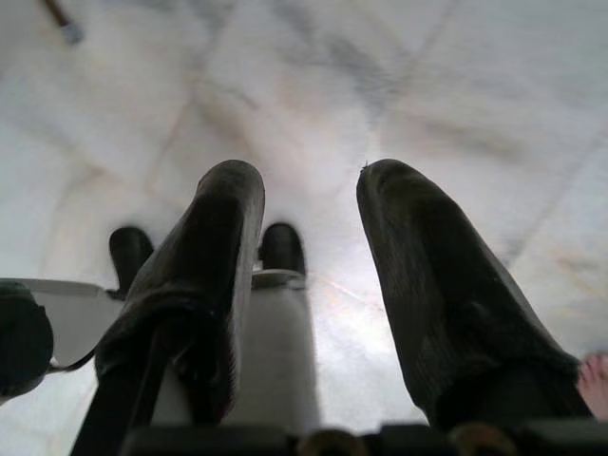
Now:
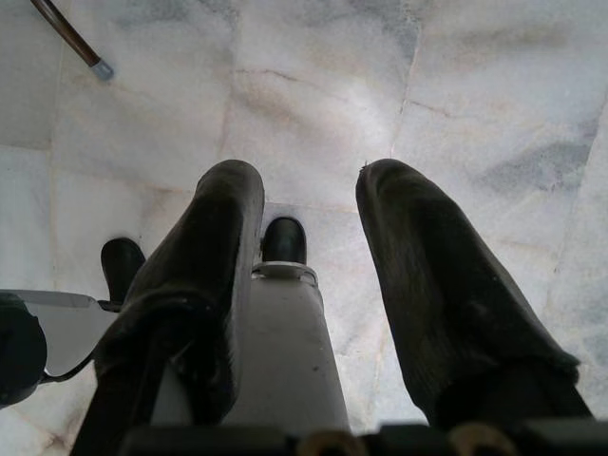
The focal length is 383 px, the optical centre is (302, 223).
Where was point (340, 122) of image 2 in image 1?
[287, 162]
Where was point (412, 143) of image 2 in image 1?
[348, 205]
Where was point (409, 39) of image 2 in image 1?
[378, 107]
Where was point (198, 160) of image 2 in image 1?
[139, 152]
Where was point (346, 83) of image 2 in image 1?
[304, 127]
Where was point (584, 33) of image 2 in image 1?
[537, 158]
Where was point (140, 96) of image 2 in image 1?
[101, 71]
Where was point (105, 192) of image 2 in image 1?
[38, 152]
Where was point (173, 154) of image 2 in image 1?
[117, 138]
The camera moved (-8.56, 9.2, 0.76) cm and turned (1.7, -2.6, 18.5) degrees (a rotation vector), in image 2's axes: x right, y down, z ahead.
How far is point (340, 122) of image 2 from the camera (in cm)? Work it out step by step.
Match in image 1: (287, 162)
Lens distortion: small
With the camera's turn undone = (287, 162) rotated by (-1.7, 2.6, -18.5) degrees = (287, 179)
Parallax in y = 179 - 122 = 57 px
Pixels from centre = 179 - 223 = -44 px
Depth = (focal length · move down - pixels from centre · move ahead) / parallax = (383 · 9.2 - (-44) · 0.76) / 57 = (3523.6 - (-33.44)) / 57 = 3557.04 / 57 = 62.4 cm
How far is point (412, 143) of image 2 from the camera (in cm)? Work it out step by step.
Match in image 1: (348, 205)
Lens distortion: small
With the camera's turn undone = (348, 205) rotated by (-1.7, 2.6, -18.5) degrees = (359, 200)
Parallax in y = 200 - 143 = 57 px
Pixels from centre = 200 - 223 = -23 px
Depth = (focal length · move down - pixels from centre · move ahead) / parallax = (383 · 9.2 - (-23) · 0.76) / 57 = (3523.6 - (-17.48)) / 57 = 3541.08 / 57 = 62.1 cm
